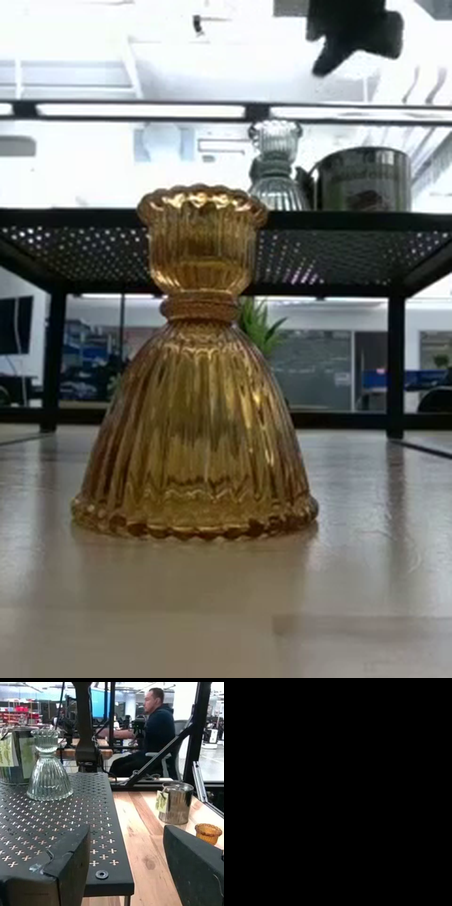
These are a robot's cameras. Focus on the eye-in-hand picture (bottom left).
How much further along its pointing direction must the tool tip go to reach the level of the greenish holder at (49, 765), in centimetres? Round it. Close to 20 cm.
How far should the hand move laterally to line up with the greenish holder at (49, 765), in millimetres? I'd say 96 mm left.
